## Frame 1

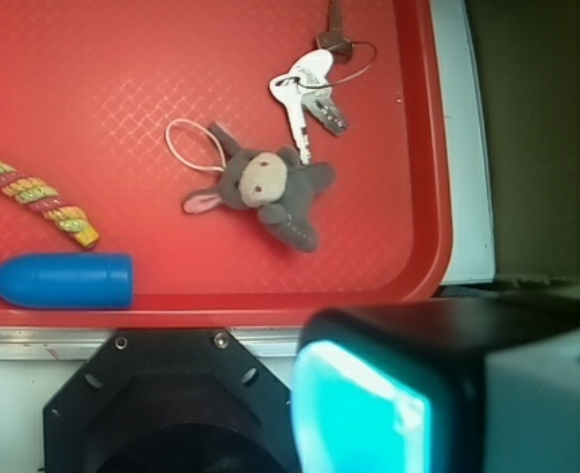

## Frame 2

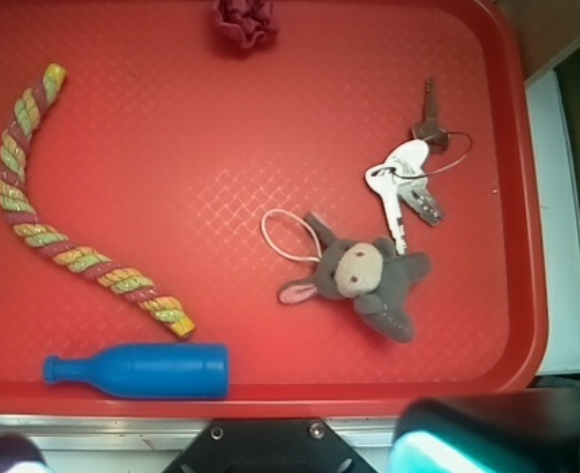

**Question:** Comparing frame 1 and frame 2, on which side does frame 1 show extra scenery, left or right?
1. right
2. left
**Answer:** 1.

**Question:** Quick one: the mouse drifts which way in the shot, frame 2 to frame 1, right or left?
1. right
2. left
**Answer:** 2.

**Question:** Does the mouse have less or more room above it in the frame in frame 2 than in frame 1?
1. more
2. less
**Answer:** 1.

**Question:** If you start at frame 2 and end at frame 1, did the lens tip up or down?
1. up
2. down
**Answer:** 2.

